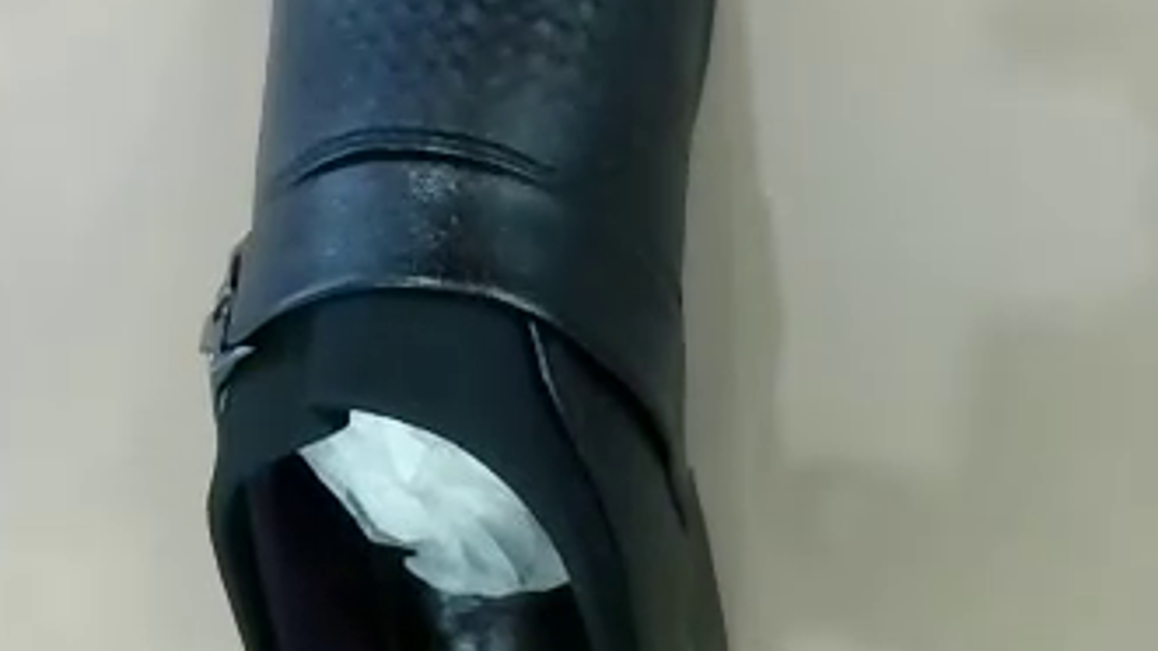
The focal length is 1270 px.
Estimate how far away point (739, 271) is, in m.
0.248
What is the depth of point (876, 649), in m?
0.252
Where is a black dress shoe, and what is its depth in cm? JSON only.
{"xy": [456, 264], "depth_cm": 17.8}
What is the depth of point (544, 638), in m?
0.206
